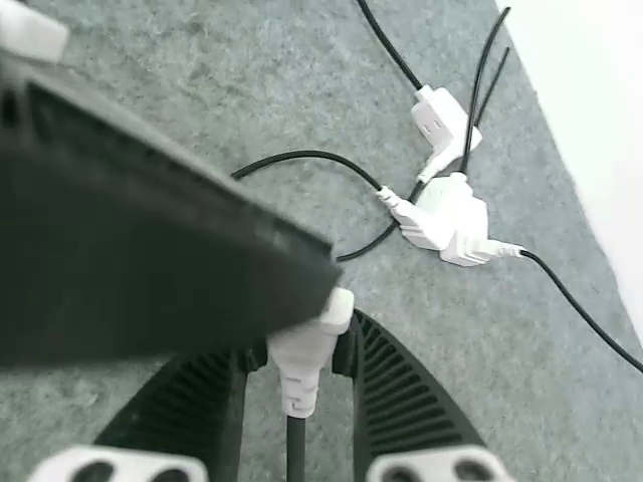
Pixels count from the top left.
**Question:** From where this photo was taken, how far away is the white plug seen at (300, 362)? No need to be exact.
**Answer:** 12 centimetres

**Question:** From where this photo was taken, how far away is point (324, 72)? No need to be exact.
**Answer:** 31 centimetres

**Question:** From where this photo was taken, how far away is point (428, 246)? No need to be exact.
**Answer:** 32 centimetres

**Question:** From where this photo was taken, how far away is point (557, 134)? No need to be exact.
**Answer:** 44 centimetres

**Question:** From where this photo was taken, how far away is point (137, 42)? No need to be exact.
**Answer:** 25 centimetres

